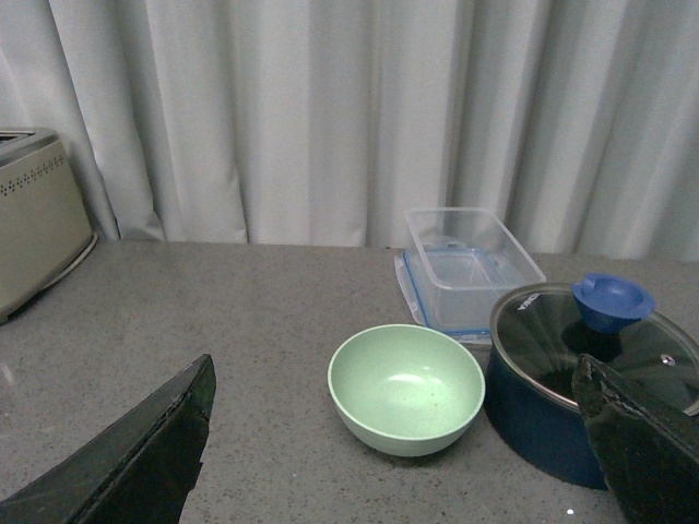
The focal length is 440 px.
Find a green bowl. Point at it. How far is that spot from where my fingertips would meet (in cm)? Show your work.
Where the fingertips would meet: at (383, 364), depth ≈ 10.0 cm
Green bowl: at (406, 389), depth ≈ 44.0 cm
Ahead = object depth − fingertip depth = 44.0 − 10.0 = 34.0 cm
Right of the fingertips ≈ 5.0 cm
Down from the fingertips ≈ 10.1 cm
Distance = √(ahead² + right² + down²) = √(34.0² + 5.0² + 10.1²) = 35.8 cm
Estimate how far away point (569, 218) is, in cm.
67.0
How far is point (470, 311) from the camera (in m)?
0.486
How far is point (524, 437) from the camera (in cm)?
37.0
